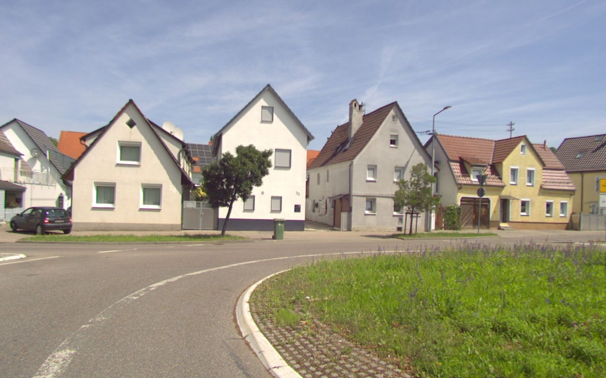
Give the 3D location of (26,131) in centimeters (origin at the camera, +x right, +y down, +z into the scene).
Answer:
(-2346, -474, 3202)

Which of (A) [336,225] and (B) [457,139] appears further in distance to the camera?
(B) [457,139]

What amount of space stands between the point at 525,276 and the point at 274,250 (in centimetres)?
1041

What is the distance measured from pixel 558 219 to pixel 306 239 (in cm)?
2543

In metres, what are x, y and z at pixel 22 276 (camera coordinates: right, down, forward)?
(-6.34, 1.93, 8.45)

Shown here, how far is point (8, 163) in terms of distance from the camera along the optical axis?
27.2 m

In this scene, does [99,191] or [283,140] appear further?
[283,140]

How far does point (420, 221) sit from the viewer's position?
2834 centimetres

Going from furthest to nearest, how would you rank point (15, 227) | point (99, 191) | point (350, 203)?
1. point (350, 203)
2. point (99, 191)
3. point (15, 227)

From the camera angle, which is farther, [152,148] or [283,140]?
[283,140]

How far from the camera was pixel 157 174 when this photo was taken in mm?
23105

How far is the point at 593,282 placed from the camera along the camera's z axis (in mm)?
5667

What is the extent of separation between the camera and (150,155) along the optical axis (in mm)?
23034

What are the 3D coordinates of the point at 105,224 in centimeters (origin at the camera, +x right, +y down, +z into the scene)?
(-1157, 203, 2227)

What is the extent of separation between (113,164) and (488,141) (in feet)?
100.0

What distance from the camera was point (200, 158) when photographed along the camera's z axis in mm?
61891

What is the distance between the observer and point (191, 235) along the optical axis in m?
19.9

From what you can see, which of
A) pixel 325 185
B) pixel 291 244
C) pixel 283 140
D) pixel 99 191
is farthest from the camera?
pixel 325 185

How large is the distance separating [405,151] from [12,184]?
27.5 metres

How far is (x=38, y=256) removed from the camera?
1214 centimetres

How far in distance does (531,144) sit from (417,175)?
16416 mm

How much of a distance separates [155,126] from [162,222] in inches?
237

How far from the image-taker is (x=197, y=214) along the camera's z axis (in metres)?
24.1
